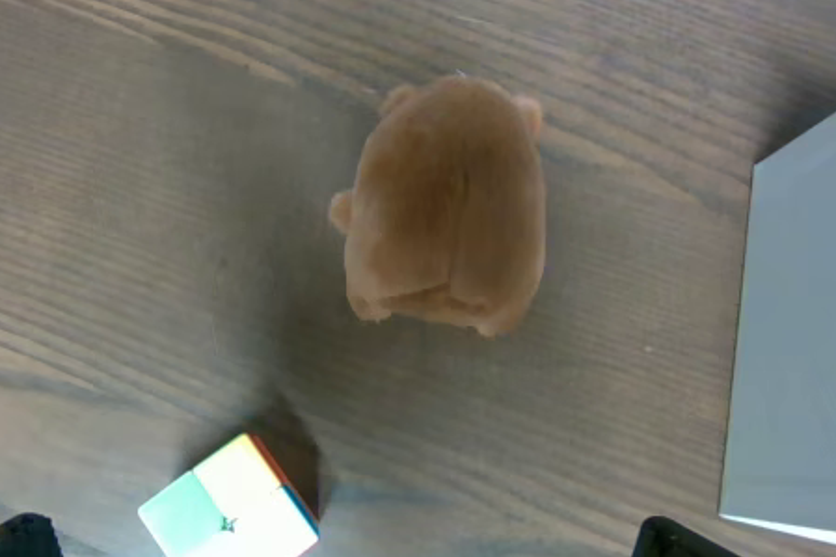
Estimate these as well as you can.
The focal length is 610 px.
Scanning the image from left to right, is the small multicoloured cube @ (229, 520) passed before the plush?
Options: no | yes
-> yes
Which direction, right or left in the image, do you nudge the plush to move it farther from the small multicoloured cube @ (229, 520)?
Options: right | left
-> right
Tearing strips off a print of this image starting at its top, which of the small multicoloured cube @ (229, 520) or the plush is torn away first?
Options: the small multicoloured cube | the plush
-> the plush
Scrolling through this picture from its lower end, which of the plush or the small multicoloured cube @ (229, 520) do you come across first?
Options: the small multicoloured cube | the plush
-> the small multicoloured cube
